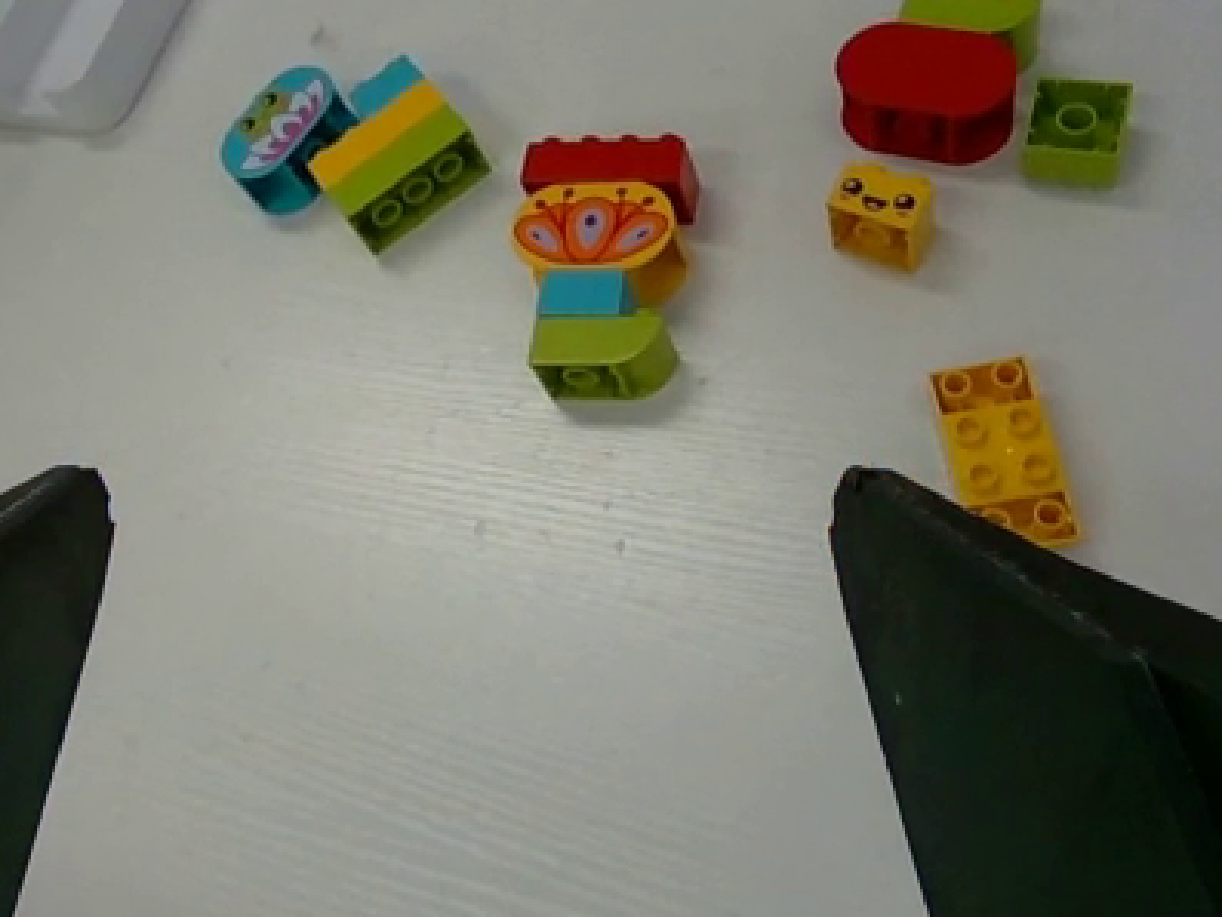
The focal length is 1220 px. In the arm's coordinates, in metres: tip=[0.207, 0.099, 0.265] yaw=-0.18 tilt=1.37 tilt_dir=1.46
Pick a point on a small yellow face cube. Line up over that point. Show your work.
Small yellow face cube: at (881, 210)
Spot straight below the gripper: (759, 792)
Error right in the image: about 0.066 m
Error up in the image: about 0.181 m
Image right, in the arm's axes = (cos(yaw), sin(yaw)) = (cos(-0.18), sin(-0.18)) = (0.984, -0.179)
Image up, in the arm's axes = (-sin(yaw), cos(yaw)) = (0.179, 0.984)
Move = error right * image right + error up * image up = 0.066 * (0.984, -0.179) + 0.181 * (0.179, 0.984) = (0.097, 0.166) m
Goal = tip + move = (0.207, 0.099) + (0.097, 0.166) = (0.304, 0.265) m
Length of the move = sqrt(0.097^2 + 0.166^2) = 0.192 m
Lined up already (within 0.02 m)? 0.192 >= 0.02, so no
